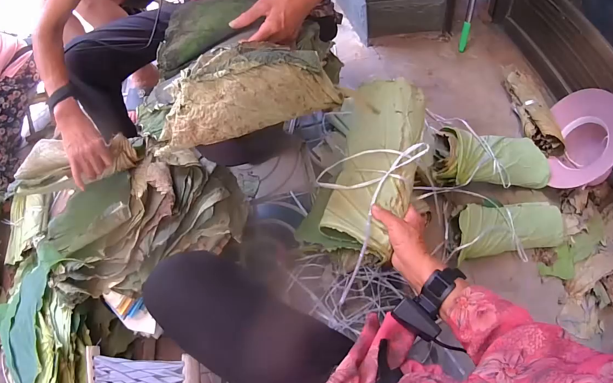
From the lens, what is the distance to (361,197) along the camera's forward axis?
1.740 feet

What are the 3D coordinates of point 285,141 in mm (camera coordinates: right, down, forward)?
(-54, -138, 912)

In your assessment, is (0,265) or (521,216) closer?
(521,216)

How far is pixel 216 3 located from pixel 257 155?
451 millimetres

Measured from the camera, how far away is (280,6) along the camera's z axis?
45.1 cm

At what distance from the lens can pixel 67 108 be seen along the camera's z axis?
1.621ft

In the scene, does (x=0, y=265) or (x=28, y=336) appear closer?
(x=28, y=336)

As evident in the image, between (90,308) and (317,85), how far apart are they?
652mm

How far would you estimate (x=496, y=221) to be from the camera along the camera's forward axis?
620 mm

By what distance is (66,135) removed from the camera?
0.497m

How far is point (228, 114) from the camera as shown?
417 millimetres

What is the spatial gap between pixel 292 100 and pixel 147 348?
2.129 feet

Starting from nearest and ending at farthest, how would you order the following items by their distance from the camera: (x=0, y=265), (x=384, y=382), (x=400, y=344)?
(x=384, y=382) < (x=400, y=344) < (x=0, y=265)

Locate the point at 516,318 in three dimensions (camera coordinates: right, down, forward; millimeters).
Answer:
(252, 137, 316)

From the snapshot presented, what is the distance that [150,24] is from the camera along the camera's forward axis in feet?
2.101

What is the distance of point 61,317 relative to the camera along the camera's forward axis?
54.0 cm

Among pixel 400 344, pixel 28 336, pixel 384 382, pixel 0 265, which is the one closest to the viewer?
pixel 384 382

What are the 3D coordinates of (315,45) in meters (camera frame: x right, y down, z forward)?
(0.022, -0.249, 0.536)

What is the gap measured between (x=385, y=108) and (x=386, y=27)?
51.0 centimetres

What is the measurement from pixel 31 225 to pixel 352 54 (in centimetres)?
119.2

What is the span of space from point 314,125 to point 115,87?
54.9 cm

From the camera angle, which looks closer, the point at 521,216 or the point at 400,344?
the point at 400,344

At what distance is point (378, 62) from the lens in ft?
3.097
